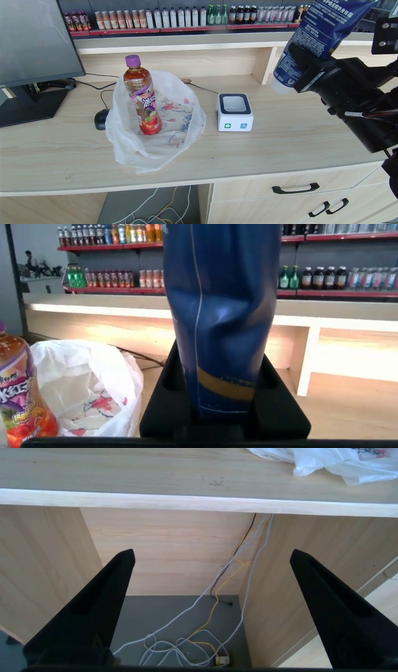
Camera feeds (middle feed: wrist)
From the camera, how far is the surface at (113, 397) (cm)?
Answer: 43 centimetres.
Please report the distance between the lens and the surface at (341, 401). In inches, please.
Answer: 17 inches, roughly.
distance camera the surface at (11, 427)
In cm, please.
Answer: Somewhere near 31 centimetres.
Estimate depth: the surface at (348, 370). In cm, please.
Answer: Roughly 48 centimetres.
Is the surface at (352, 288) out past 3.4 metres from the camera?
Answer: nope
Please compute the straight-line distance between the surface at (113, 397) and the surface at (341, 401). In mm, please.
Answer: Straight line: 482 millimetres.
